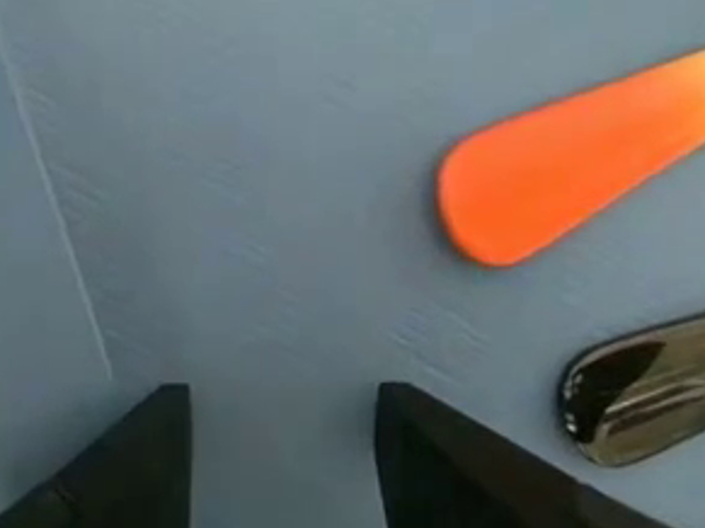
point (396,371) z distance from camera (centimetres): 11
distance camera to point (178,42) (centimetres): 10
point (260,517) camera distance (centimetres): 12
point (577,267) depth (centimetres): 11
